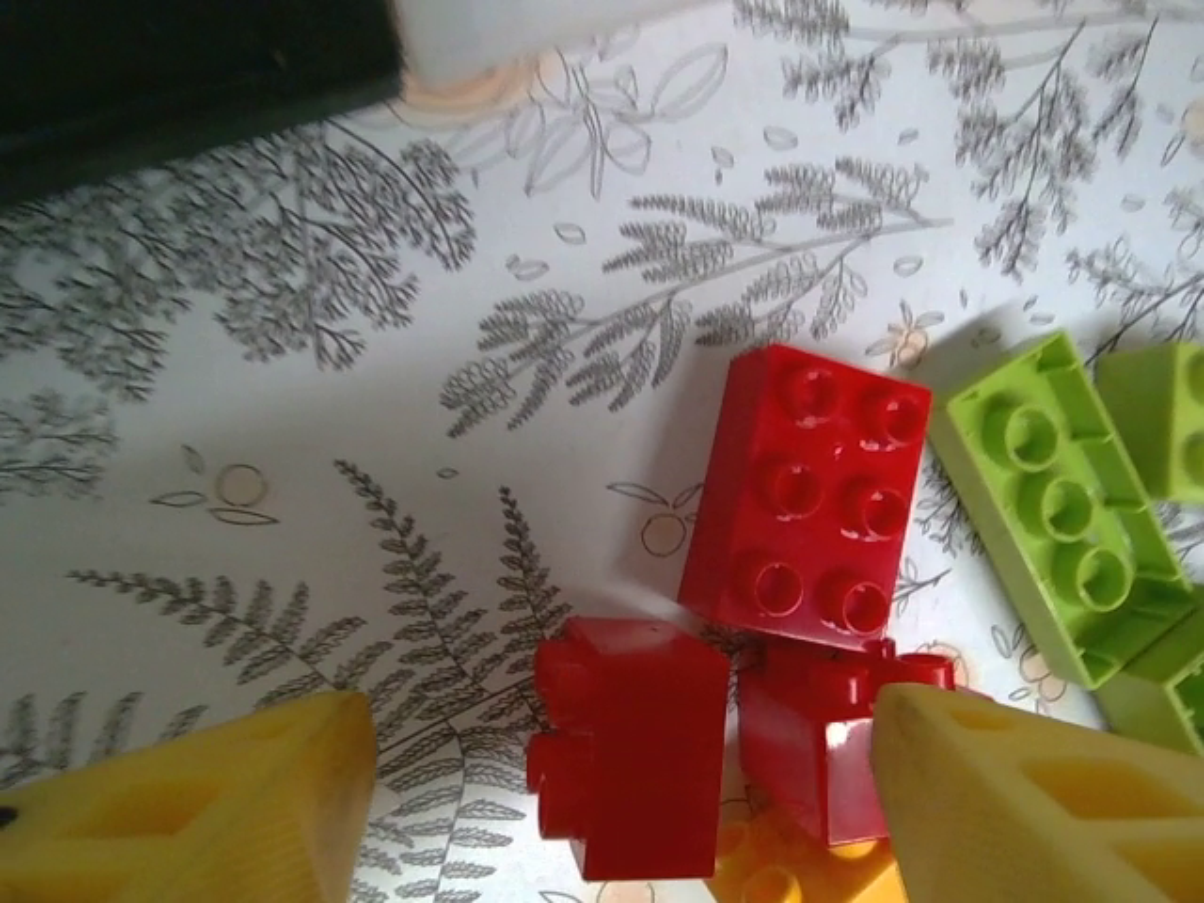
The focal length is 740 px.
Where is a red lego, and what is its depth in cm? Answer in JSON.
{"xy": [625, 776], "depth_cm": 10.2}
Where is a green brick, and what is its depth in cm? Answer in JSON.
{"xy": [1029, 450], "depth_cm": 14.6}
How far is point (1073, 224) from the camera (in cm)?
16.0
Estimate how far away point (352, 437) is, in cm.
12.5
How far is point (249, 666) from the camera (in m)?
0.120
